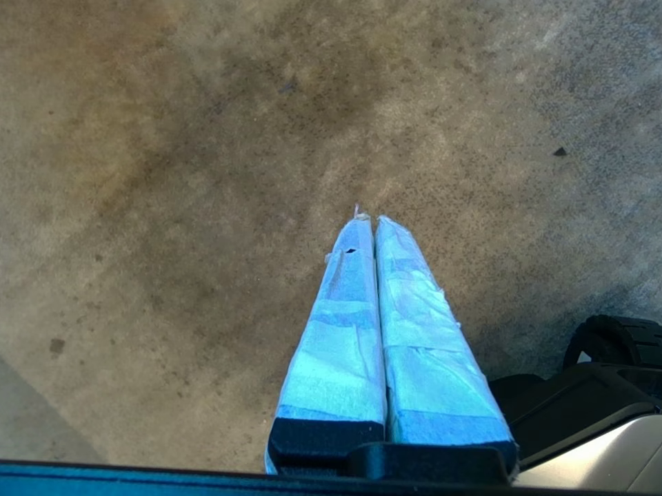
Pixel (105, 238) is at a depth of 539 millimeters.
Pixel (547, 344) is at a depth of 561 millimeters.
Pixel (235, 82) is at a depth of 497 millimeters.
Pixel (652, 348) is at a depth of 443 millimeters.
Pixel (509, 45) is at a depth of 485 millimeters.
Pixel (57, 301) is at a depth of 558 millimeters.
